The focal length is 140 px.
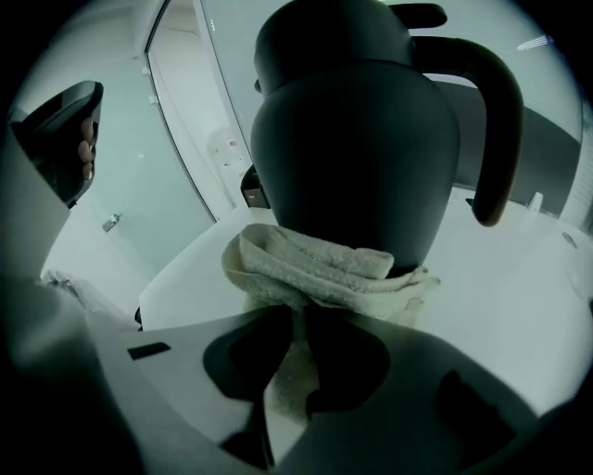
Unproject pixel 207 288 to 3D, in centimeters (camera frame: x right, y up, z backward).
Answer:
(-15.7, -9.1, -21.0)

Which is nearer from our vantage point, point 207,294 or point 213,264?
point 207,294

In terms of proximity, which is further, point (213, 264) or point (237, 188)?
point (237, 188)

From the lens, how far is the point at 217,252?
0.286 meters

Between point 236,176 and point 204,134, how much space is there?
0.657m

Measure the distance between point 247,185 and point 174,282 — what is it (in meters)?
0.322

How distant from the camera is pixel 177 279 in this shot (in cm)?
24.8

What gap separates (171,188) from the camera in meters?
0.992

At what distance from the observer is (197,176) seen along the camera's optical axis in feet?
3.791

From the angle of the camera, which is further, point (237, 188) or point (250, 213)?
point (237, 188)

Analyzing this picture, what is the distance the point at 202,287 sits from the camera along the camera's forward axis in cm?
21.6

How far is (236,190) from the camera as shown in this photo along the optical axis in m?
1.655

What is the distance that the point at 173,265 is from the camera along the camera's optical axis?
298 mm

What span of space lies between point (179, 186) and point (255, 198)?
48.71 inches

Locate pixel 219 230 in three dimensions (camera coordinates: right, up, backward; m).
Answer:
(-0.226, 0.018, -0.373)

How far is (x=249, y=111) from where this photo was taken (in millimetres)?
416

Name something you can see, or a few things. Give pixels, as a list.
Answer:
- handle (497,121)
- cloth (315,268)
- kettle (357,129)
